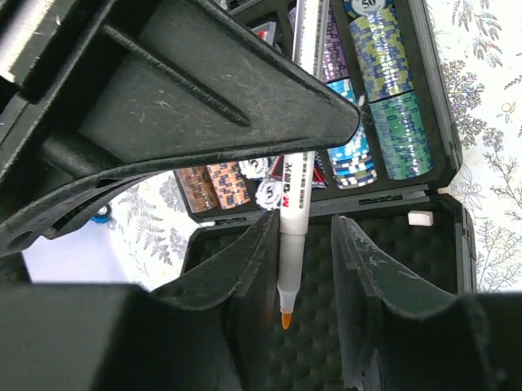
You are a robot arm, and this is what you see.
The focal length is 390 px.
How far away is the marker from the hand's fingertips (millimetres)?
approx. 18 millimeters
